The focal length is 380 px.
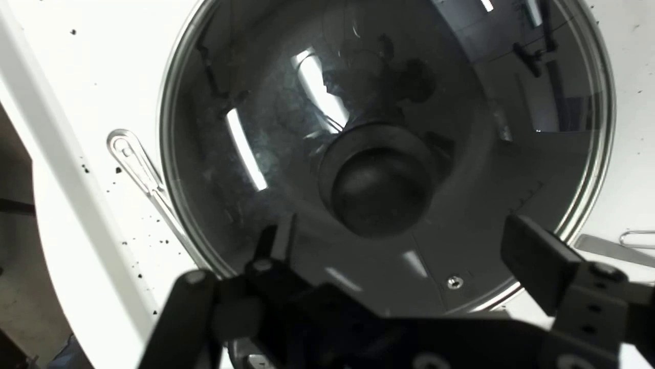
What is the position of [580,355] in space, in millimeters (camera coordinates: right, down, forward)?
(51, 34, 75)

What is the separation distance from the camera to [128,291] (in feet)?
1.322

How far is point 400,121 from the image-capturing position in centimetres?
30.0

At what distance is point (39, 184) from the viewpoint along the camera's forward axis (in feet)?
1.201

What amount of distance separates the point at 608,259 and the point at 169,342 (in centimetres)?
37.5

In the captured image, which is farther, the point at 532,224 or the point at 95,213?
the point at 95,213

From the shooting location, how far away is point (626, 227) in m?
0.336

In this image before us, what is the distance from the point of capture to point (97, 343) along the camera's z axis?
44.2cm

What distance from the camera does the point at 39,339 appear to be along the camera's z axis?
5.385 feet

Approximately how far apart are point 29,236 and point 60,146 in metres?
1.421

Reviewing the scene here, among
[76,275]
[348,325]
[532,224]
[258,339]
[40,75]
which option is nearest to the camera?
[348,325]

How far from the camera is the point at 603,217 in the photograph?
1.101 ft

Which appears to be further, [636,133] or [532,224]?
[636,133]

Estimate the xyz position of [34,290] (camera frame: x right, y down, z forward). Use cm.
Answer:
(-119.8, 42.9, 153.5)

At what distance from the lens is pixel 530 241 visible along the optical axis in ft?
0.452

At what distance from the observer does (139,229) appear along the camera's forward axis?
38.4 cm

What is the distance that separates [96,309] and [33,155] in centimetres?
18.8

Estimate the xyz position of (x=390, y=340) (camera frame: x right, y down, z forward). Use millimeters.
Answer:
(13, 33, 80)

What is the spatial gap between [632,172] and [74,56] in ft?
1.573

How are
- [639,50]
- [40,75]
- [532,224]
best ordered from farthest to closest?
[40,75] → [639,50] → [532,224]

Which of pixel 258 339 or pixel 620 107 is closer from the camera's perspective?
pixel 258 339

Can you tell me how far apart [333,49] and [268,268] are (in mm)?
223

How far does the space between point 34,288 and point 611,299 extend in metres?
1.954
